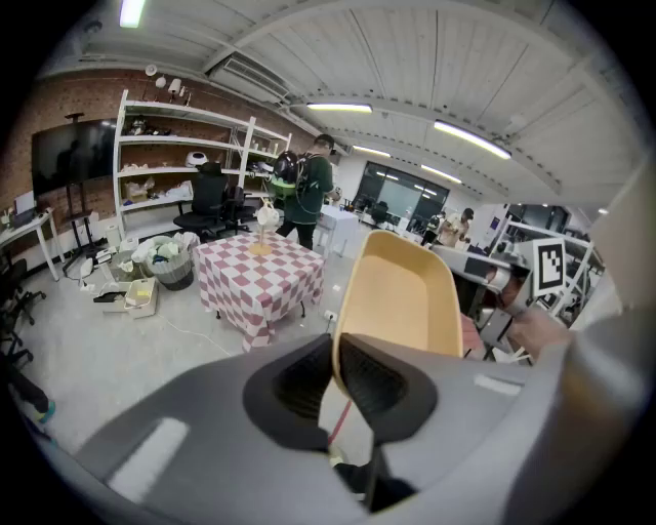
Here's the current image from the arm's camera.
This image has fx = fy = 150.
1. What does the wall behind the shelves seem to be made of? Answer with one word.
Brick
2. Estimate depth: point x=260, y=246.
0.95 m
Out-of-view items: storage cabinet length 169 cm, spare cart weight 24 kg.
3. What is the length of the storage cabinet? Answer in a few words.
169 cm
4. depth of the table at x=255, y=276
0.73 m
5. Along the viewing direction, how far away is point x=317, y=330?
1.30 m
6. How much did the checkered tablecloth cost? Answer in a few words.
Can't tell from the photo.
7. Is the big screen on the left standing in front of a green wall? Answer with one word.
No
